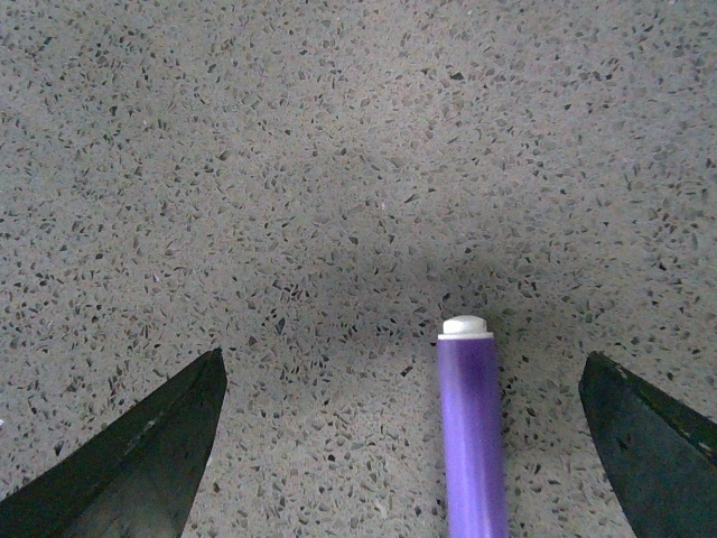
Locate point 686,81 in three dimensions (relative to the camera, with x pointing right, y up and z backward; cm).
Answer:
(10.0, 5.9, -13.5)

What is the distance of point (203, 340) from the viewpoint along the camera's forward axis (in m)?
0.14

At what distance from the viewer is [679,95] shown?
0.14m

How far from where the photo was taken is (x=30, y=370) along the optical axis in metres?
0.14

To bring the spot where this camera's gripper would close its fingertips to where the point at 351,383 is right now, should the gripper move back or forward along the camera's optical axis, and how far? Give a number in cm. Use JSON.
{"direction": "forward", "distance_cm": 3.2}

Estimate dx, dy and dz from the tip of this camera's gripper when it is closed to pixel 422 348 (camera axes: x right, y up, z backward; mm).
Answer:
(10, 0, -31)

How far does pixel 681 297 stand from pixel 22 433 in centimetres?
20.5

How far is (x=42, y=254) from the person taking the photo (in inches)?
5.94

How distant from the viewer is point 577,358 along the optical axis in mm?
127

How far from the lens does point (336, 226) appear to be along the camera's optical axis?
0.14 metres

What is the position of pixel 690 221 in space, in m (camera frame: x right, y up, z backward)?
(0.097, 0.016, -0.129)

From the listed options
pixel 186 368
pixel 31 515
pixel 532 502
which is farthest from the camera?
pixel 532 502

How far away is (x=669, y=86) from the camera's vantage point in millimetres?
135

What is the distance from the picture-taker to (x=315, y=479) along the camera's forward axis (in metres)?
0.13

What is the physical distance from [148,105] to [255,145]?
0.142ft

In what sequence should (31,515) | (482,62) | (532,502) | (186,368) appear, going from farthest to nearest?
(482,62) → (532,502) → (186,368) → (31,515)

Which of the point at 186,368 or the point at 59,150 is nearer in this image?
the point at 186,368

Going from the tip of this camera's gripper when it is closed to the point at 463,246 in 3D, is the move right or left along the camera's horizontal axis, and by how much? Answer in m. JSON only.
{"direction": "right", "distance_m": 0.023}

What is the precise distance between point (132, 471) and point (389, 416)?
3.12 inches

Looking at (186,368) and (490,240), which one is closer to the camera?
(186,368)

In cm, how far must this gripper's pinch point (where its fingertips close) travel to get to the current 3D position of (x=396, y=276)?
4.1

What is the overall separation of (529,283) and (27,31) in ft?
0.66

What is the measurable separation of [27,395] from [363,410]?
0.11 meters

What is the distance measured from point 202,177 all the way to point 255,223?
2.5cm

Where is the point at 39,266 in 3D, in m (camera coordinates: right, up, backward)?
(-0.108, 0.003, -0.150)

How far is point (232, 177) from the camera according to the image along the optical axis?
14.7 centimetres

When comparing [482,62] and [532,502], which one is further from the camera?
[482,62]
